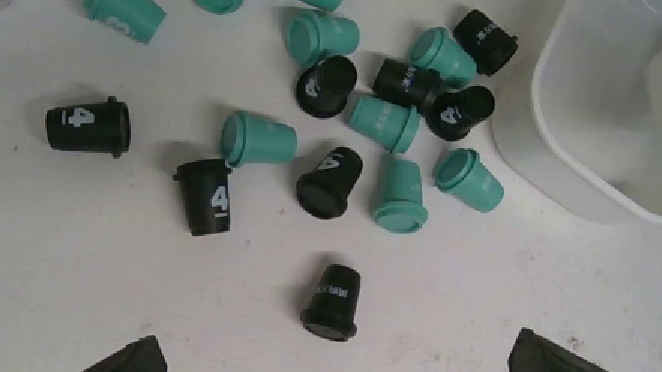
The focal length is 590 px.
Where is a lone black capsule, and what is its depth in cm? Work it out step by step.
Location: (332, 303)
Edges: (314, 292), (354, 312)
Size in pixels = √((354 - 314)² + (312 - 292)²) = 45 px
True size ≈ 2.8 cm
Depth = focal length · true size / size in pixels = 590 · 2.8 / 45 = 36.7 cm
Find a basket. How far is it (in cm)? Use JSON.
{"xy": [595, 104], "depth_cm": 48.9}
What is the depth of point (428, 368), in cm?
40.9
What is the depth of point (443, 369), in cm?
41.2
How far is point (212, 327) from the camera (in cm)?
37.0
